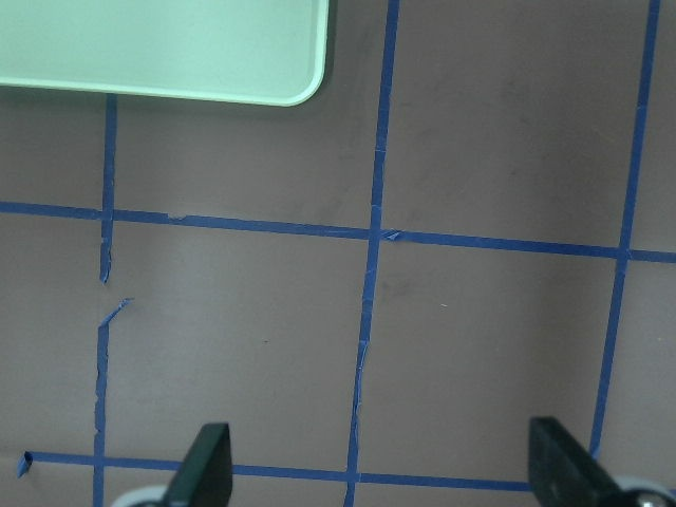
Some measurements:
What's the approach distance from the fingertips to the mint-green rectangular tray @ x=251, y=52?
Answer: Approx. 28.9 centimetres.
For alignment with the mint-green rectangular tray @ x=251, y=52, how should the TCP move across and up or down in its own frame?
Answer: Left 9.2 centimetres, then up 20.6 centimetres.
